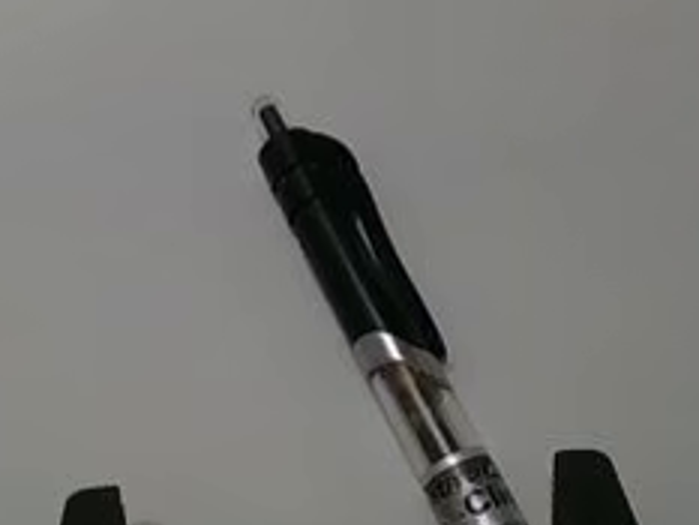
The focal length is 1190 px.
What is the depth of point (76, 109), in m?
0.23
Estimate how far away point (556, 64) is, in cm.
22.4
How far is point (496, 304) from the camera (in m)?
0.20
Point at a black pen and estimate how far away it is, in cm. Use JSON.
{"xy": [310, 172], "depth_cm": 20.8}
